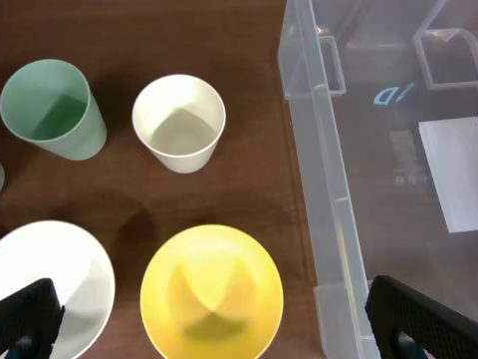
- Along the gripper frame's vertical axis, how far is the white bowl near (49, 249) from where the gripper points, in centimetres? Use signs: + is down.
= 11.8
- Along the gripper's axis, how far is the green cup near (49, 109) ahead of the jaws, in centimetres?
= 25.4
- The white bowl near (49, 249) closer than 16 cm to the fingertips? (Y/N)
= N
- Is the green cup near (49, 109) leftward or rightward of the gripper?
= left
